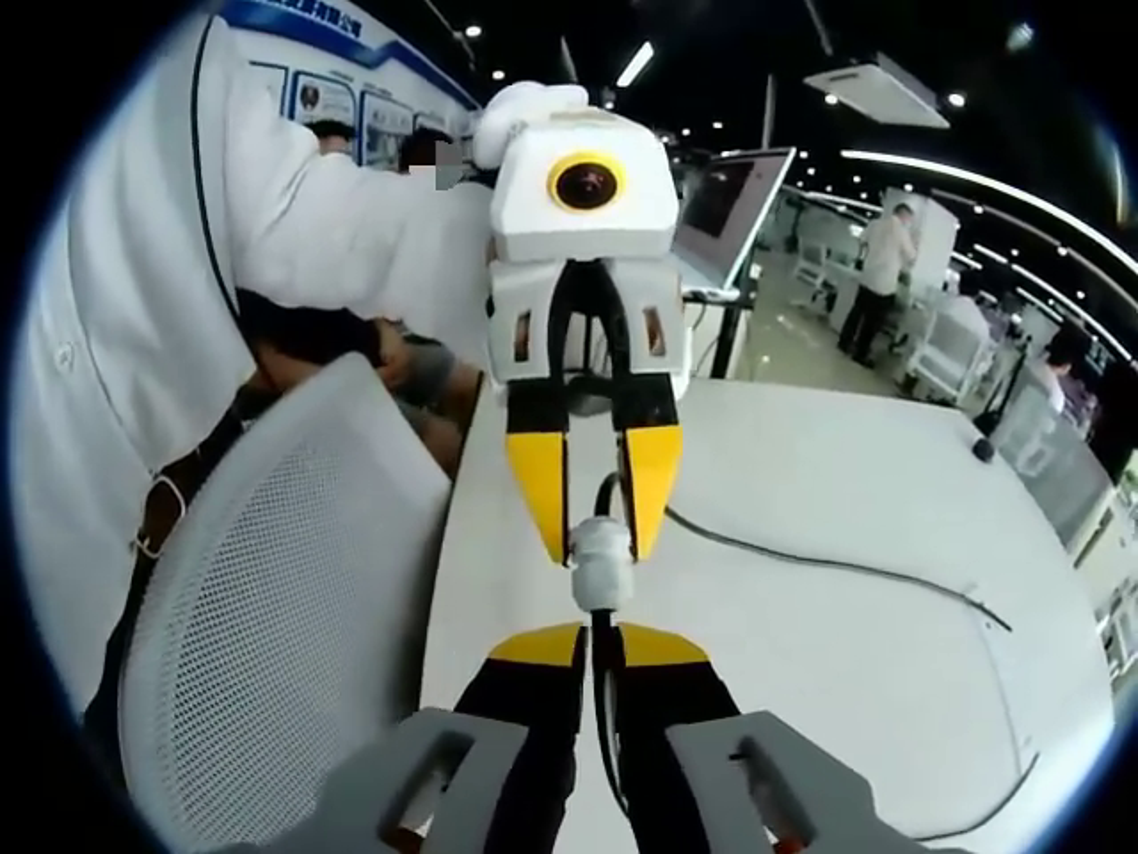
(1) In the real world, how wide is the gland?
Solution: Around 2.2 cm across.
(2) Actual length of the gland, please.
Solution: That's around 3.2 cm.
